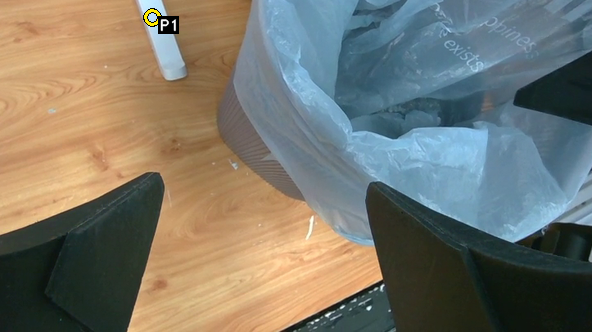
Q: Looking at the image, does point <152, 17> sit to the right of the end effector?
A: No
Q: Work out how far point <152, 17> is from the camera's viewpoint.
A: 454 mm
